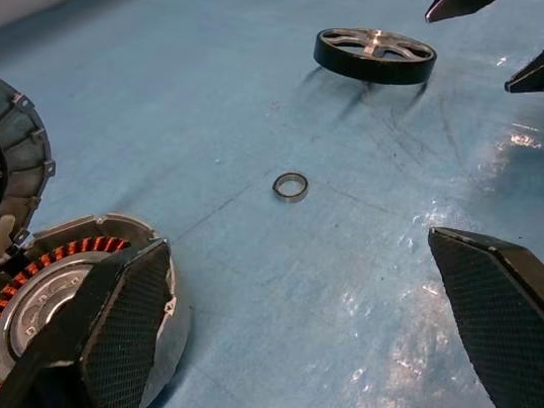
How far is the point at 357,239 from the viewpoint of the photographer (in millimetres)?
189

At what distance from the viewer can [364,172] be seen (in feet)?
0.708

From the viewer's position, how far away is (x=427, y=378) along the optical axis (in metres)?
0.149

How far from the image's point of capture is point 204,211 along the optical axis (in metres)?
0.212

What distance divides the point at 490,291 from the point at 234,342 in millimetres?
111

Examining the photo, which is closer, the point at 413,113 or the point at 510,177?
the point at 510,177

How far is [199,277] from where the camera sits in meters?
0.187

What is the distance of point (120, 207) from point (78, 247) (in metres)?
0.053

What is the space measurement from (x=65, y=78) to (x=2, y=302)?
23.9cm

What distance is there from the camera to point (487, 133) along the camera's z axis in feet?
0.742

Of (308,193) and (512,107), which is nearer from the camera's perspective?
(308,193)

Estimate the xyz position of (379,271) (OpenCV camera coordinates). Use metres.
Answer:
(0.048, 0.030, 0.178)

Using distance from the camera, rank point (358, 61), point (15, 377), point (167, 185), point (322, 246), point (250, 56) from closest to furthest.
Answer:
point (15, 377)
point (322, 246)
point (167, 185)
point (358, 61)
point (250, 56)

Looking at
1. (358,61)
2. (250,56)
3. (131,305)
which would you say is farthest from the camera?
(250,56)

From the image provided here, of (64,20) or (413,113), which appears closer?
(413,113)

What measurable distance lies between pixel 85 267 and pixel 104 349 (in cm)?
10.9

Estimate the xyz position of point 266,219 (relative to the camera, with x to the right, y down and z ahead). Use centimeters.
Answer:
(-0.3, 0.8, 20.4)

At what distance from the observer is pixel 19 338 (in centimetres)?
14.5

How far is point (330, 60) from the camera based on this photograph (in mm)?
269

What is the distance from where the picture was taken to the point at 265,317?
0.561 feet

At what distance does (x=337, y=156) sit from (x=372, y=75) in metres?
0.074

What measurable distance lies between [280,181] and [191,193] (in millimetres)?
50

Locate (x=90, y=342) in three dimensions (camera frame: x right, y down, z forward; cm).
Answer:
(-2.9, 2.2, 6.3)
